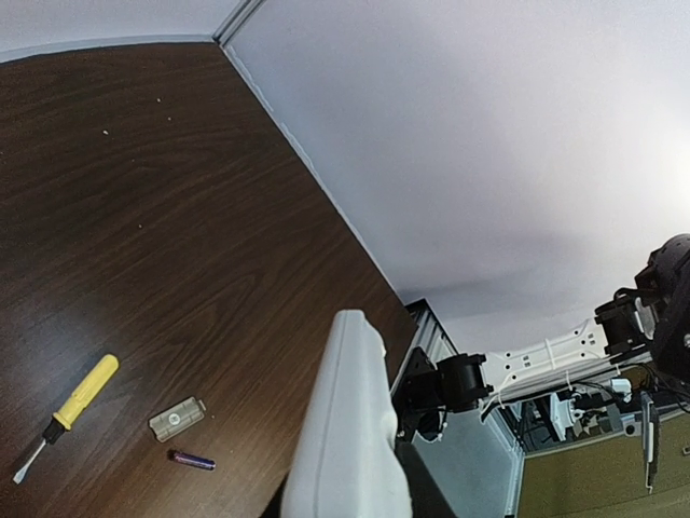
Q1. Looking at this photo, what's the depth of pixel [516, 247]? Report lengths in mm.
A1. It's 626 millimetres away.

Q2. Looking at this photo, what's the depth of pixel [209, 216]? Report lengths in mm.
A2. It's 438 millimetres away.

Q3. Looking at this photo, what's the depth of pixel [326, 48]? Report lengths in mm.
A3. It's 579 millimetres away.

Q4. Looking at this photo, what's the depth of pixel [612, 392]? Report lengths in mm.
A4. It's 638 millimetres away.

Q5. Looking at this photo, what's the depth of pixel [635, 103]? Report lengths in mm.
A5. It's 425 millimetres away.

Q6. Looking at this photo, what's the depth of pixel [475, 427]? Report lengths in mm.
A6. It's 732 millimetres away.

